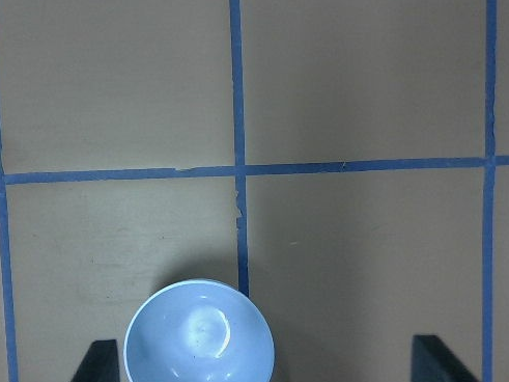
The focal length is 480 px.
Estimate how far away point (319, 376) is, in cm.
49.1
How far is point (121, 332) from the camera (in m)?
0.497
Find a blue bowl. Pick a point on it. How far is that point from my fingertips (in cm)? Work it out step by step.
Where the fingertips would meet: pixel (261, 347), depth ≈ 16.0 cm
Blue bowl: pixel (199, 350), depth ≈ 49.0 cm
Forward = object depth - fingertip depth = 49.0 - 16.0 = 33.0 cm
Right of the fingertips ≈ -3.8 cm
Down from the fingertips ≈ 12.1 cm
Total distance = sqrt(forward^2 + right^2 + down^2) = sqrt(33.0^2 + (-3.8)^2 + 12.1^2) = 35.4 cm
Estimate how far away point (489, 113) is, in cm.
46.2
